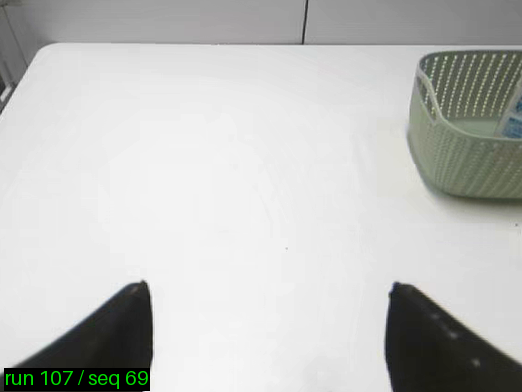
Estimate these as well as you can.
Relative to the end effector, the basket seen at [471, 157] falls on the right.
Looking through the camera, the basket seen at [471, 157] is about 416 millimetres away.
